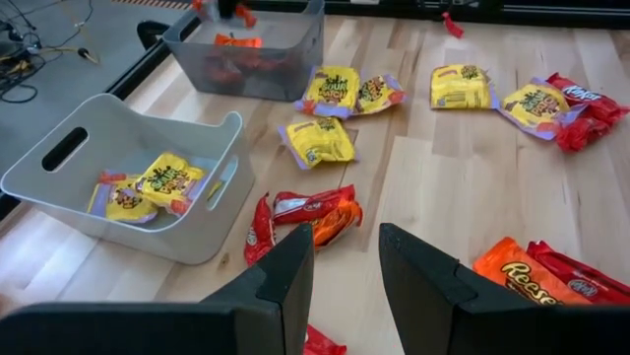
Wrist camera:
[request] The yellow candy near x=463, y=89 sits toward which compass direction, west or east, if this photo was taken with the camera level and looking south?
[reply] West
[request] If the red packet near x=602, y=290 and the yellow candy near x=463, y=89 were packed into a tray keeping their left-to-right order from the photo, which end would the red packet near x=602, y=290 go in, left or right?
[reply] Right
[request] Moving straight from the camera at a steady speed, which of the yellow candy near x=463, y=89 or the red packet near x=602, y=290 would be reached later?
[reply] The yellow candy
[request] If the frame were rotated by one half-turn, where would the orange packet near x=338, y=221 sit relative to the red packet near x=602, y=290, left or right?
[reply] Right
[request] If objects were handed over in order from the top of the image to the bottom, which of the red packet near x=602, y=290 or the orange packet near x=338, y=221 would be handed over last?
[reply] The red packet
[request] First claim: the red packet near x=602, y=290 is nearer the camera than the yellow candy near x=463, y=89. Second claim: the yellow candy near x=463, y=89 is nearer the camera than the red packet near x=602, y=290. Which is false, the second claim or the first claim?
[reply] The second claim
